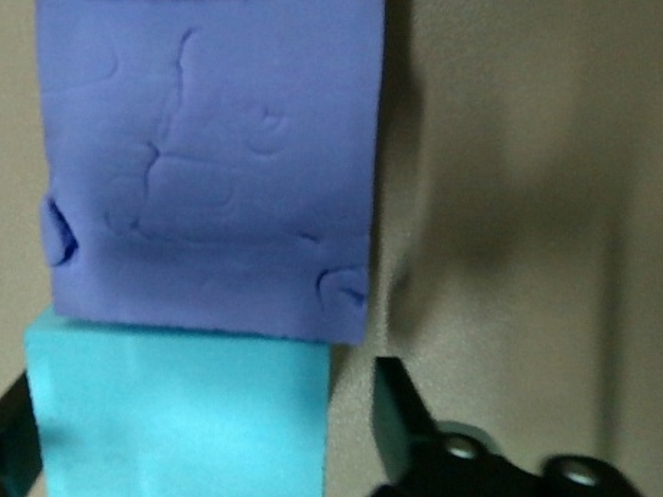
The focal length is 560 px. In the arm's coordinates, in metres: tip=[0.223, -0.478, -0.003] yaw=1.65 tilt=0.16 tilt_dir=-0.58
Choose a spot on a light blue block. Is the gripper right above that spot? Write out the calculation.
Light blue block: pixel (180, 424)
Spot straight below the gripper: (225, 376)
Error right in the picture ~ 0.001 m
Error up in the picture ~ 0.025 m, ignoring height (the point only appears below the landing spot because of the viewpoint)
Picture right, in the arm's axes = (cos(yaw), sin(yaw)) = (cos(1.65), sin(1.65)) = (-0.079, 0.997)
Picture up, in the arm's axes = (-sin(yaw), cos(yaw)) = (-0.997, -0.079)
Move = error right * picture right + error up * picture up = 0.001 * (-0.079, 0.997) + 0.025 * (-0.997, -0.079) = (-0.025, -0.001) m
New position = tip + move = (0.223, -0.478) + (-0.025, -0.001) = (0.198, -0.479) m
Length of the move = sqrt((-0.025)**2 + (-0.001)**2) = 0.025 m
Lined up (within 0.02 m)? 0.025 >= 0.02, so no
